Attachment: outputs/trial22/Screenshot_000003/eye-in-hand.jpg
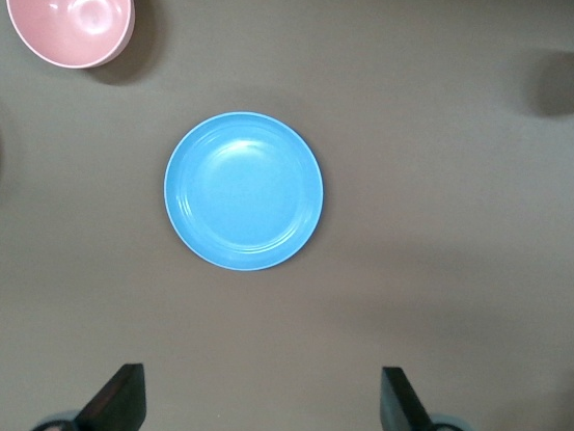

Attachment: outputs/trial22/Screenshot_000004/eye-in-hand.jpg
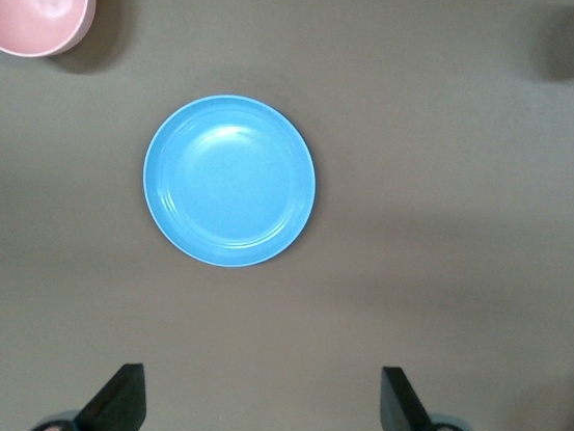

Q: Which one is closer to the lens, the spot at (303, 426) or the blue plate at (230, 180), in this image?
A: blue plate at (230, 180)
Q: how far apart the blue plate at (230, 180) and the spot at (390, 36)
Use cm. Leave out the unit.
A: 24.3
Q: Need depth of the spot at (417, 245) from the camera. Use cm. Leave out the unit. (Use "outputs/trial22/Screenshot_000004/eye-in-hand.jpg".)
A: 49.8
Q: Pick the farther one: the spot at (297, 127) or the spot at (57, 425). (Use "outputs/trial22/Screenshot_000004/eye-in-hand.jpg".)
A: spot at (297, 127)
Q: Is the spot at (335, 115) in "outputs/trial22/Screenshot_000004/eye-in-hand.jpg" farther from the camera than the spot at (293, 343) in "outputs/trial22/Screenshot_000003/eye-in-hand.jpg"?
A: no
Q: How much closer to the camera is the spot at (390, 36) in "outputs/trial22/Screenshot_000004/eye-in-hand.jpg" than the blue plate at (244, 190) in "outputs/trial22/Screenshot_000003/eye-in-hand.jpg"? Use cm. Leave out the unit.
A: 7.4
